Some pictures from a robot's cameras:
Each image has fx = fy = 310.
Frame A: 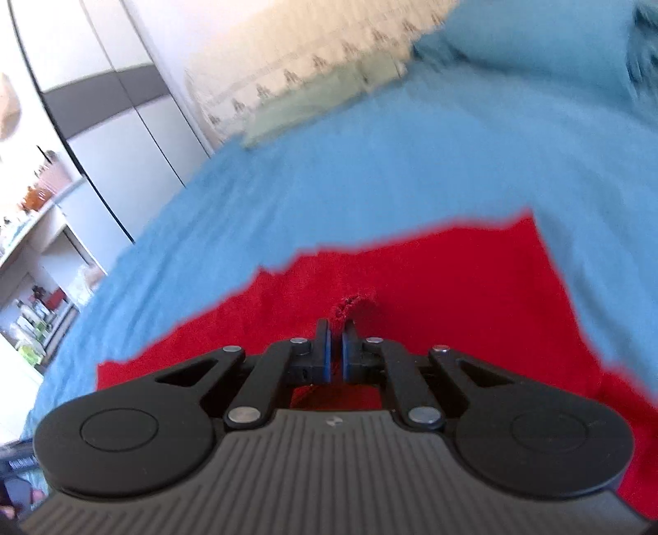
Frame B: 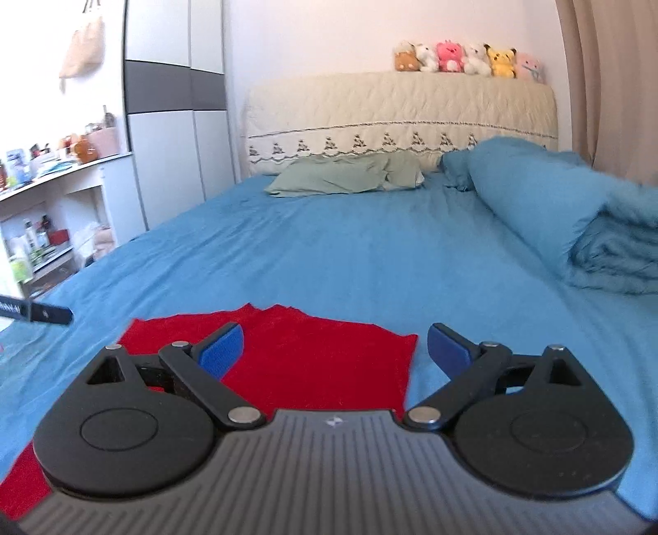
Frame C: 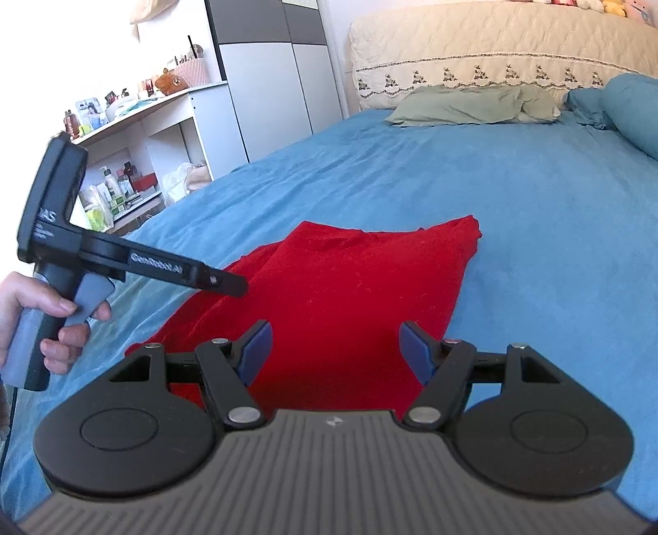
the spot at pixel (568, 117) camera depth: 82.3 cm
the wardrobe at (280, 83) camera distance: 121.6 cm
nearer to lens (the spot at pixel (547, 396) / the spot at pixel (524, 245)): the spot at pixel (547, 396)
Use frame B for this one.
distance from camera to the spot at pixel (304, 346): 39.6 cm
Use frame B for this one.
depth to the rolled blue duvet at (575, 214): 41.9 cm
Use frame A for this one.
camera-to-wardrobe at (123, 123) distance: 103.9 cm
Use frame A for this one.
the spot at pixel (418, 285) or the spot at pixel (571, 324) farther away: the spot at pixel (418, 285)
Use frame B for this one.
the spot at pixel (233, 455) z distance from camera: 4.4 cm
